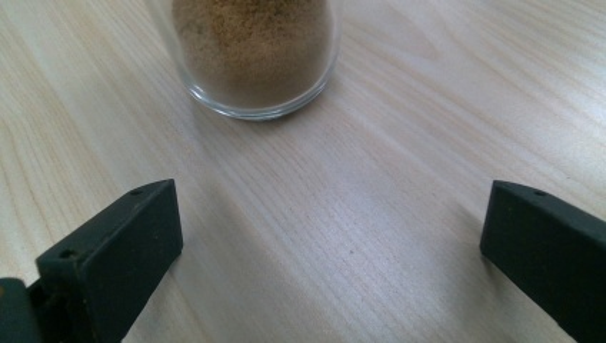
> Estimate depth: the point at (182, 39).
Maybe 6.7 cm.
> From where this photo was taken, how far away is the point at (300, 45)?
Its depth is about 6.7 cm.
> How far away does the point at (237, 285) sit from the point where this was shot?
About 6.4 cm from the camera.
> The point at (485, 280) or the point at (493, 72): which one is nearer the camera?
It looks like the point at (485, 280) is nearer.
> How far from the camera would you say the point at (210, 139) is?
8.1 cm from the camera.
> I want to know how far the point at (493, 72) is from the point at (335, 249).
Estimated: 7.2 cm.
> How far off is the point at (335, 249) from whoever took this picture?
6.8 cm from the camera.
